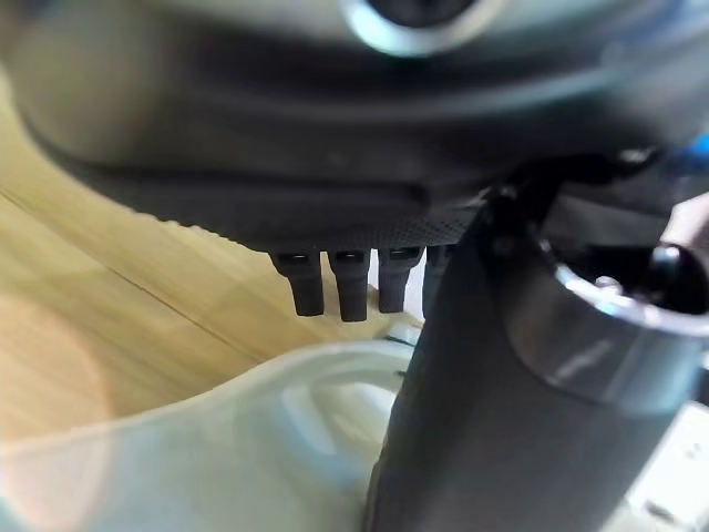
Looking at this photo, what's the depth of the spot at pixel (568, 316)?
4.9 cm
Measure the spot at pixel (369, 204) to the spot at pixel (85, 292), straight line.
15.8 cm
Looking at this photo, what's the depth of the spot at pixel (654, 269)?
5.3 cm
